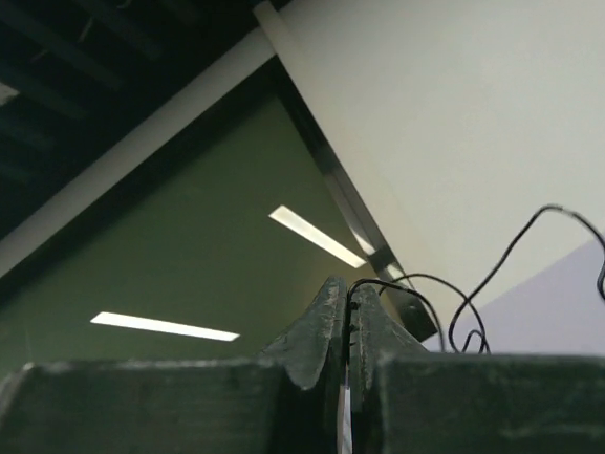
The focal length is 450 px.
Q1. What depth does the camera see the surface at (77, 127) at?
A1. approximately 1.223 m

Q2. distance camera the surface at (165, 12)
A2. approximately 1.091 m

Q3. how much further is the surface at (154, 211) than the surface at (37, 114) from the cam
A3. approximately 0.177 m

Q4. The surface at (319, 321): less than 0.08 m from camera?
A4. nope

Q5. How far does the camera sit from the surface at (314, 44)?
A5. approximately 1.202 m

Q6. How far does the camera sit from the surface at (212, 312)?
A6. approximately 1.182 m

